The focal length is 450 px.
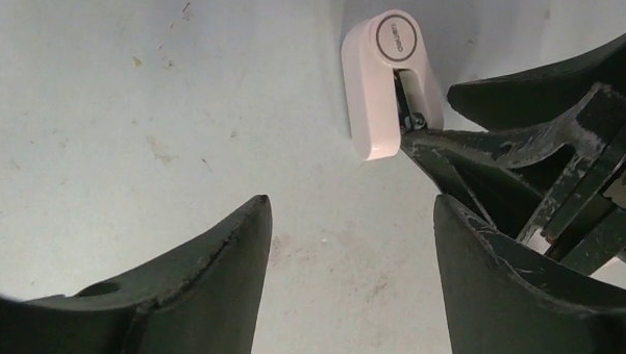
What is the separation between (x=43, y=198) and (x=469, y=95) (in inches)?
7.59

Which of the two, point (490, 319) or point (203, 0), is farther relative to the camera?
point (203, 0)

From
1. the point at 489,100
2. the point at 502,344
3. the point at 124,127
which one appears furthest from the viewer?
the point at 489,100

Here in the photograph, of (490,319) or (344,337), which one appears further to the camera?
(344,337)

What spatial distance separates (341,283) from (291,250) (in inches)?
1.31

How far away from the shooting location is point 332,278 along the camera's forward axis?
0.750 feet

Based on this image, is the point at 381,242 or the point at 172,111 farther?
the point at 381,242

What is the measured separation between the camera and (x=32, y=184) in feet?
0.593

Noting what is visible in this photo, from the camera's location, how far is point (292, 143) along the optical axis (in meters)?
0.213

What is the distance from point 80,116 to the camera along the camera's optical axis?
0.183 metres

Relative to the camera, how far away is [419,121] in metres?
0.211

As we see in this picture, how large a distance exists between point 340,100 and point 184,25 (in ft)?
0.252

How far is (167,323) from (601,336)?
59mm

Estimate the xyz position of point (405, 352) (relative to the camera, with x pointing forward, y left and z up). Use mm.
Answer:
(249, -52, -97)

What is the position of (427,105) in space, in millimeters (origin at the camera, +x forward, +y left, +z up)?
(209, -55, 34)

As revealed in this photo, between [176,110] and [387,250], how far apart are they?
126mm

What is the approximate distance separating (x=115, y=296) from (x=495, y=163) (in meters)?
0.125

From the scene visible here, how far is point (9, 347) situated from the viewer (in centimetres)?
4.6

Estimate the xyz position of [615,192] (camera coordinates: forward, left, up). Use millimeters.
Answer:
(115, -83, -4)

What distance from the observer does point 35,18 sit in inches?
6.84

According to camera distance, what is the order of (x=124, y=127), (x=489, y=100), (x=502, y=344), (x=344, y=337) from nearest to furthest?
1. (x=502, y=344)
2. (x=124, y=127)
3. (x=489, y=100)
4. (x=344, y=337)

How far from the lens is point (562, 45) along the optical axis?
10.37 inches

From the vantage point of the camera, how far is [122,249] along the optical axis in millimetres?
194
